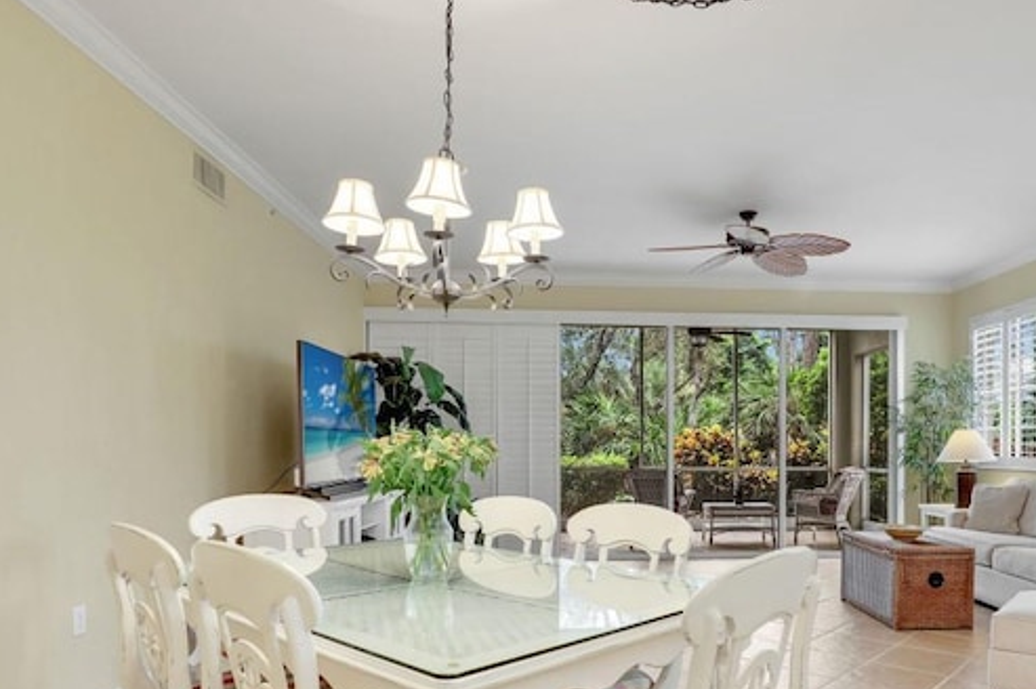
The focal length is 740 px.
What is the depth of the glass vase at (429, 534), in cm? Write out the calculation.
Endpoints: (429, 496), (427, 583)
Actual size ≈ 24.7 cm
Size in the image = √((429 − 427)² + (583 − 496)²) = 87 px
Distance = focal length × actual size ÷ size in the image = 740 × 24.7 ÷ 87 = 210.1 cm
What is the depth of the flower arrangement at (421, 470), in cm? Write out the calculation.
Endpoints: (360, 462), (490, 468)
Actual size ≈ 36.0 cm
Size in the image = √((490 − 360)² + (468 − 462)²) = 130 px
Distance = focal length × actual size ÷ size in the image = 740 × 36.0 ÷ 130 = 204.9 cm
